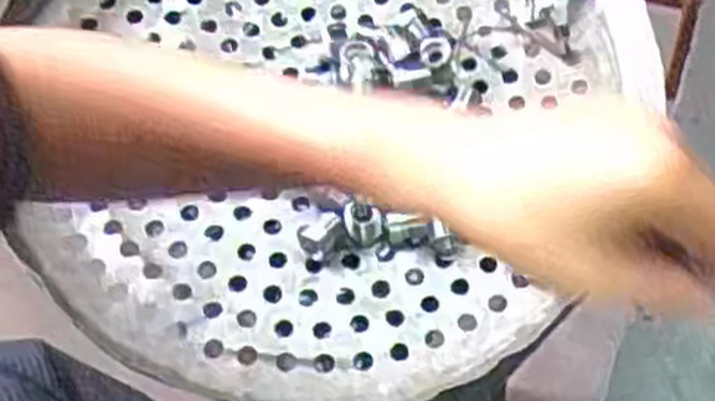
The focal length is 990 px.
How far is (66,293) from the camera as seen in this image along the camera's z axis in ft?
1.75

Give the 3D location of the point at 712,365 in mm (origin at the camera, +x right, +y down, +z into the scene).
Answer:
(166, 77, 455)

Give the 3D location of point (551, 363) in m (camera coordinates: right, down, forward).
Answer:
(0.210, 0.177, 1.070)

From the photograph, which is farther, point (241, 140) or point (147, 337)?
point (147, 337)

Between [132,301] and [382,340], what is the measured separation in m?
0.13

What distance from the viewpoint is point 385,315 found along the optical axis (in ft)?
1.78

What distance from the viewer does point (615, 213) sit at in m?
0.33

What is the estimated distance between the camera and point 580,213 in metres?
0.33

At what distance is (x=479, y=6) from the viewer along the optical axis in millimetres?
636

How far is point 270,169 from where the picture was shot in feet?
1.21

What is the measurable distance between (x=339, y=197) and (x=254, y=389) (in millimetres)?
114

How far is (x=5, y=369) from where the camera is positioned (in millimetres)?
491

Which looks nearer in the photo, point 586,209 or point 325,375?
point 586,209

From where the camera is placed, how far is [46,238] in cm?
56.4

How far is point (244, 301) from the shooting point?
1.793ft

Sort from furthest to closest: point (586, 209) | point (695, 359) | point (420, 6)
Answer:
point (420, 6) > point (695, 359) > point (586, 209)

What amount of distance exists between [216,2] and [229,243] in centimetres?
16.9

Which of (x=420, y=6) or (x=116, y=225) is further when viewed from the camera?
(x=420, y=6)

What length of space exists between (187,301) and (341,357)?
0.291 feet

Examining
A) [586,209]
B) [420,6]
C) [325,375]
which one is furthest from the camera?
[420,6]

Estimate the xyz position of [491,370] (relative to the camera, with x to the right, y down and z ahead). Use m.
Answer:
(0.066, 0.084, 0.488)

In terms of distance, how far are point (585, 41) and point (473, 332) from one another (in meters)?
0.20

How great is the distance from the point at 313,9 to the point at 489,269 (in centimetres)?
20.5
